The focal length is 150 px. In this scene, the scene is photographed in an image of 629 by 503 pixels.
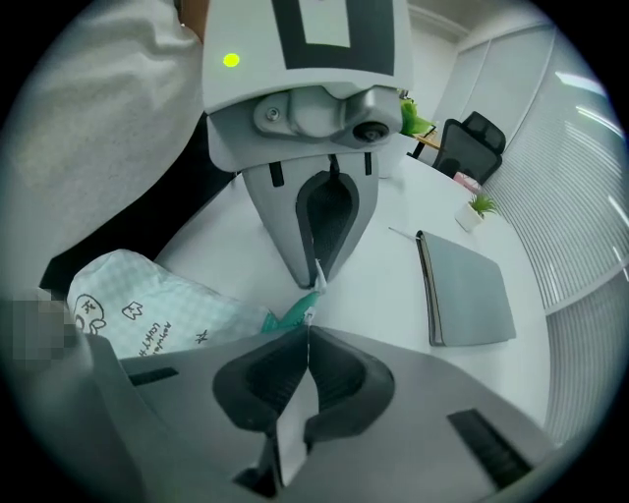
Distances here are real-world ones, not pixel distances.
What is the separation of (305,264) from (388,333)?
0.101m

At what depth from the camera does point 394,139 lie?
0.629 ft

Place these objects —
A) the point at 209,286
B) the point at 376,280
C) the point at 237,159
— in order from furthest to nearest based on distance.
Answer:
the point at 376,280 → the point at 209,286 → the point at 237,159

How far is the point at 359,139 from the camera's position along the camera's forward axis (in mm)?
77

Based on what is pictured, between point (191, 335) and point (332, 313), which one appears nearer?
point (191, 335)

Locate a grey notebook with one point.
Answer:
[466,289]

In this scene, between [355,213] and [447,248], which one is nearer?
[355,213]

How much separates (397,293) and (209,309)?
17.5cm

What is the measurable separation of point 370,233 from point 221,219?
0.193m

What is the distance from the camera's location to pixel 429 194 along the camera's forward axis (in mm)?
273

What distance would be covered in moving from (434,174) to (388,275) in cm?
45.9

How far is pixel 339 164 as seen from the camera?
0.322 feet

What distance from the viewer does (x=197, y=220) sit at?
0.556 ft

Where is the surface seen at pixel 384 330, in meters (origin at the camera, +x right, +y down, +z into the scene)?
(0.067, 0.072, 0.121)

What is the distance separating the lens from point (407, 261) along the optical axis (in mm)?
165

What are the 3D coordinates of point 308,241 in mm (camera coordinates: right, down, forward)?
(-3, -9, 113)

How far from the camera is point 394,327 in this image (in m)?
0.123

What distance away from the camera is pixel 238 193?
0.204 meters
